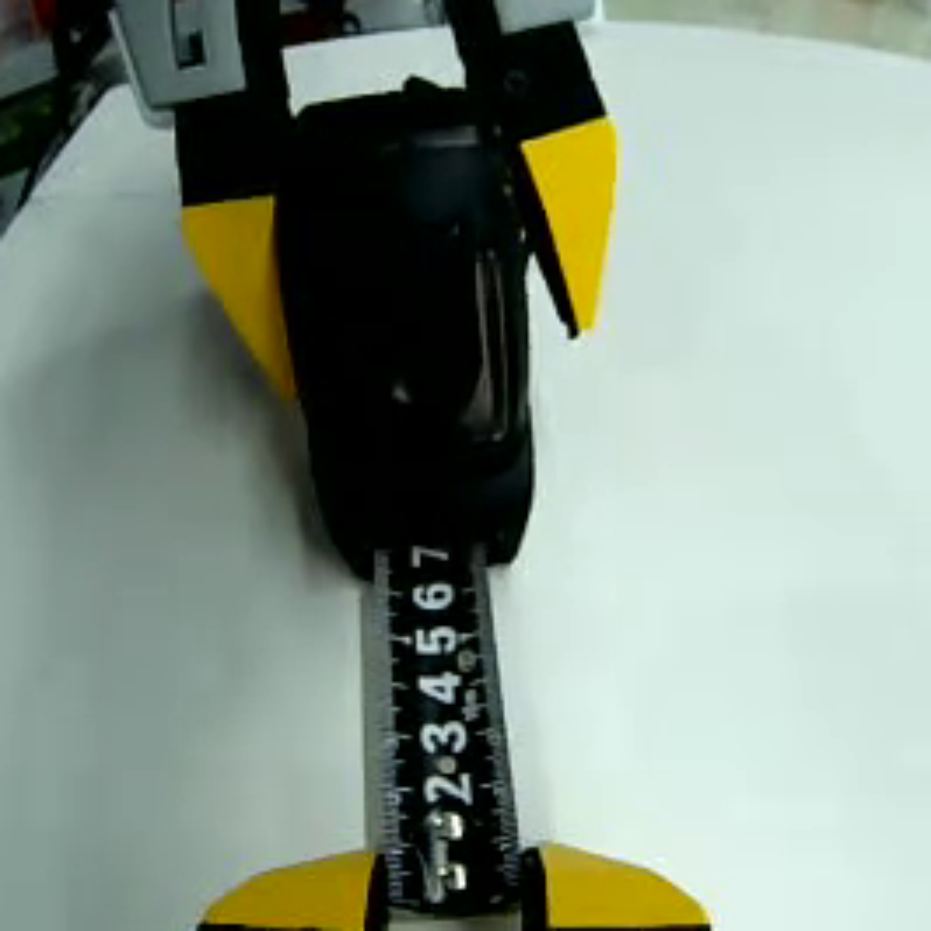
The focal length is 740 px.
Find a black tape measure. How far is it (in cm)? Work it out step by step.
Pixel: (435, 694)
Endpoints: (376, 738), (501, 723)
Span in the image = sqrt((501 - 376)^2 + (738 - 723)^2) = 126 px
True span ≈ 2.3 cm
Depth = focal length * true span / span in the image = 740 * 2.3 / 126 = 13.5 cm
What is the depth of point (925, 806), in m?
0.12
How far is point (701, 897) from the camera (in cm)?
11.9
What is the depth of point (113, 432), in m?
0.20
